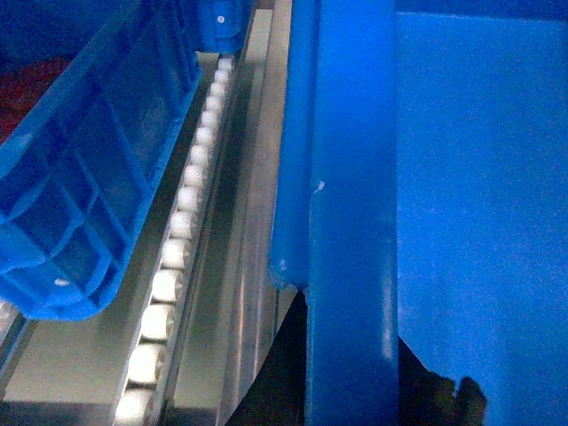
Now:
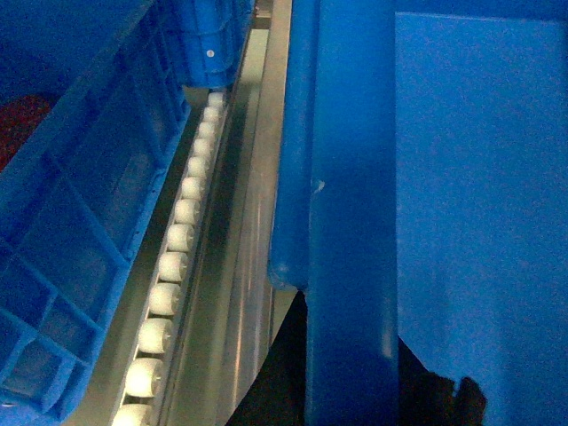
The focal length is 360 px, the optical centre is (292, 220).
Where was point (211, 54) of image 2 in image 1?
[222, 20]
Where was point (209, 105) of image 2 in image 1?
[218, 68]
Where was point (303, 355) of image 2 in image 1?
on the gripper
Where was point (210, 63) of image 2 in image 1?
[221, 28]
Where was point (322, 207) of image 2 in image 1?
moved
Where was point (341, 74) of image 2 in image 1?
moved
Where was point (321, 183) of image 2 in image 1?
moved
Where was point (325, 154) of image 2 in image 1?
moved
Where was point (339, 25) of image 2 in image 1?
moved
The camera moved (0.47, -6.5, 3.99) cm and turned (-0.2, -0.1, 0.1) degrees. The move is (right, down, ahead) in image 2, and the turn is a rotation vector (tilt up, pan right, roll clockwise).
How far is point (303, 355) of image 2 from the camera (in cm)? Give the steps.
In image 1: it moves with the camera, so can't triangulate
Estimated depth ≈ 6.4 cm
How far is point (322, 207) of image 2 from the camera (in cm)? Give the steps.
In image 1: it moved, so can't triangulate
Estimated depth ≈ 6.3 cm
